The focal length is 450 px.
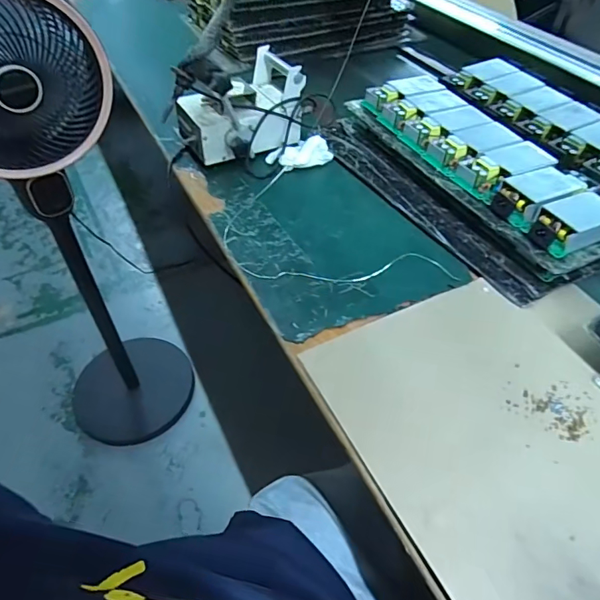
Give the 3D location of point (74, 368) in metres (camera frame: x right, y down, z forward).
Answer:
(-0.649, 0.195, 1.302)

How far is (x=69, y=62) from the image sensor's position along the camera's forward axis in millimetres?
650

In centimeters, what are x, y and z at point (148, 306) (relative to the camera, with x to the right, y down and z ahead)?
(-49.6, 2.3, 148.2)

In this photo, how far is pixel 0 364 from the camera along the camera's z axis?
134.1cm

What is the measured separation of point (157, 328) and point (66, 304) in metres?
0.355

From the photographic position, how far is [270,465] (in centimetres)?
107.0

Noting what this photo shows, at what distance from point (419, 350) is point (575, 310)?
0.205 m

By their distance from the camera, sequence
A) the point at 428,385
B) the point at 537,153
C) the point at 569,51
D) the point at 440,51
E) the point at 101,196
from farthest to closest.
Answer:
the point at 101,196
the point at 440,51
the point at 569,51
the point at 537,153
the point at 428,385

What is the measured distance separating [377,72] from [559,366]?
35.47 inches

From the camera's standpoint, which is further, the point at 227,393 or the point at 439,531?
the point at 227,393

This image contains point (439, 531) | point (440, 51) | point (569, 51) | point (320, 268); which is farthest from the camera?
point (440, 51)

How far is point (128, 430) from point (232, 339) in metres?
0.362

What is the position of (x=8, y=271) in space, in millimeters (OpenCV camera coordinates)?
(-985, -95, 1532)

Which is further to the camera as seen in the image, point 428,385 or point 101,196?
point 101,196

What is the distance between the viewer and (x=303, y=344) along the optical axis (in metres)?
0.513

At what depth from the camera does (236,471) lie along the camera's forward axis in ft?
3.702

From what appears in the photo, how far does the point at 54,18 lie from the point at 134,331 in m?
0.877

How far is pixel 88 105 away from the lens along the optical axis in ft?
2.284

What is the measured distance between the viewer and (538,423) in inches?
17.79

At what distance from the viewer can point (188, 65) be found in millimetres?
594

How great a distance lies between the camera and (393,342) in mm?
519

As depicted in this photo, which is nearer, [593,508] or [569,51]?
[593,508]

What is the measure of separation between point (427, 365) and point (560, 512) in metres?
0.178
